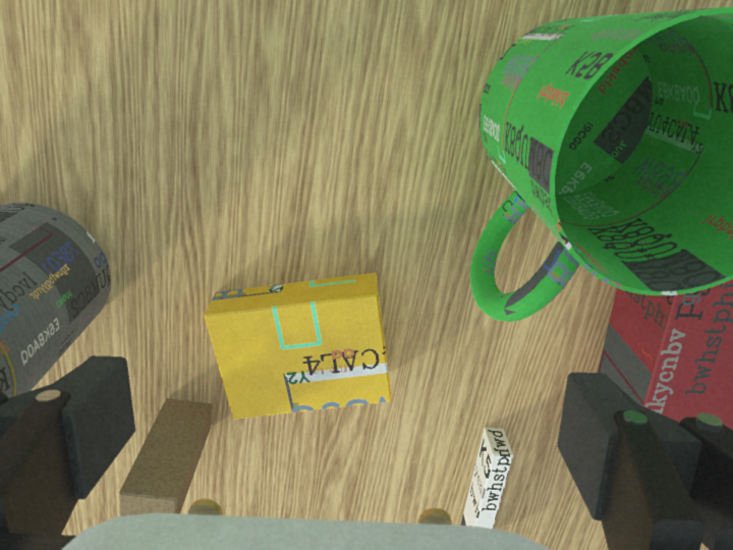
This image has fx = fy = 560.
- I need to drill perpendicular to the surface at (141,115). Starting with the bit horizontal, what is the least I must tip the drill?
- About 90°.
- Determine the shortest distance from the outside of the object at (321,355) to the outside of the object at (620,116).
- About 4.4 centimeters.
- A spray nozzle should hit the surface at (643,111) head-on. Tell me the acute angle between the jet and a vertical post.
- About 0°.
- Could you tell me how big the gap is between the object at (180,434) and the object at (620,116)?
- About 15.3 centimeters.
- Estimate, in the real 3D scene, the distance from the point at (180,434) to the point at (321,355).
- About 8.4 centimeters.
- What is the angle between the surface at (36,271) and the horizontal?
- About 90°.
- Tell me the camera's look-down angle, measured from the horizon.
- About 66°.
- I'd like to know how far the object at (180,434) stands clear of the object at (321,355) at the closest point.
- About 1.9 centimeters.
